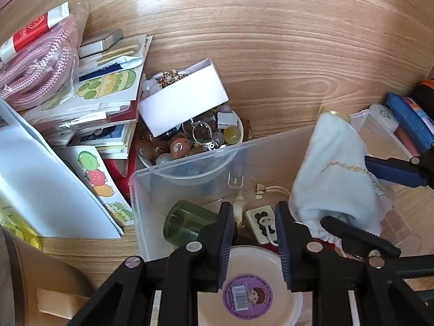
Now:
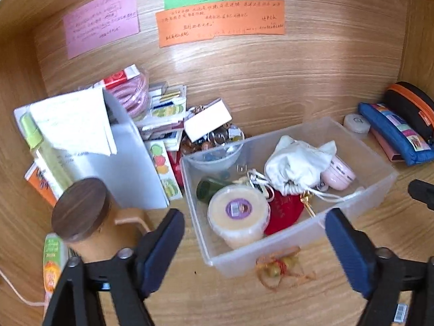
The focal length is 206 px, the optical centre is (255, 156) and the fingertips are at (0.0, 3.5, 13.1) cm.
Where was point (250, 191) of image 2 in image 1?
[268, 259]
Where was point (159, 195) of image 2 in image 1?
[106, 223]
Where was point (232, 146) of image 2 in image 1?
[225, 152]
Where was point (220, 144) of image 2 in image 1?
[203, 143]
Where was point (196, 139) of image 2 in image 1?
[161, 133]
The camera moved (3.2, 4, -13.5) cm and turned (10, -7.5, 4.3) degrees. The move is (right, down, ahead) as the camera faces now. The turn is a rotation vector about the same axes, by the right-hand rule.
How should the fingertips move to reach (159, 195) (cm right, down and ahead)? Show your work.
Match in image 1: (106, 223)
Lens distortion: too large to triangulate
Estimated depth ~ 28.5 cm
Right of the camera ~ -14.5 cm
Down from the camera ~ 5.9 cm
Offset = (right, down, depth) - fingertips = (-14.5, 5.9, 28.5) - (0.0, 3.5, 13.1) = (-14.5, 2.4, 15.4) cm
If I closed now, would that point be between the fingertips? no
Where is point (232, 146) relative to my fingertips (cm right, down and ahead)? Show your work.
Match in image 1: (225, 152)
Lens distortion: small
With the camera's turn undone = (225, 152) rotated by (-10, 7.5, -4.3) degrees = (253, 189)
Shift in y = 189 - 146 = 43 px
Pixels from centre = 189 - 156 = 33 px
Depth = (focal length * move down - pixels from centre * move ahead) / shift = (206 * 4 - 33 * (-13.5)) / 43 = (824 - (-445.5)) / 43 = 1269.5 / 43 = 29.5 cm
Right of the camera = (x - centre x) * depth / focal length = (232 - 255) * 29.5 / 206 = -3.3 cm
Down from the camera = (y - centre y) * depth / focal length = (146 - 156) * 29.5 / 206 = -1.4 cm
Offset = (right, down, depth) - fingertips = (-3.3, -1.4, 29.5) - (0.0, 3.5, 13.1) = (-3.3, -4.9, 16.4) cm
If I closed now, would that point be between the fingertips? no
